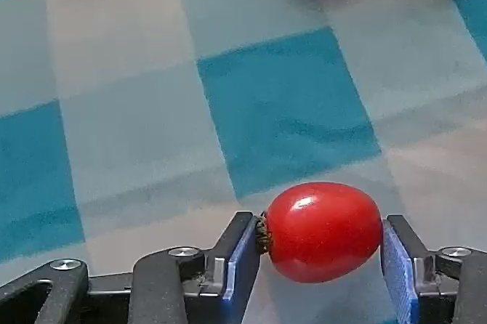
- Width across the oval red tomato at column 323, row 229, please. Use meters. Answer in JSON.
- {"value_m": 0.031}
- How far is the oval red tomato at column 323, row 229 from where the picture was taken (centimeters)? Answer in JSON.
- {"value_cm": 13.7}
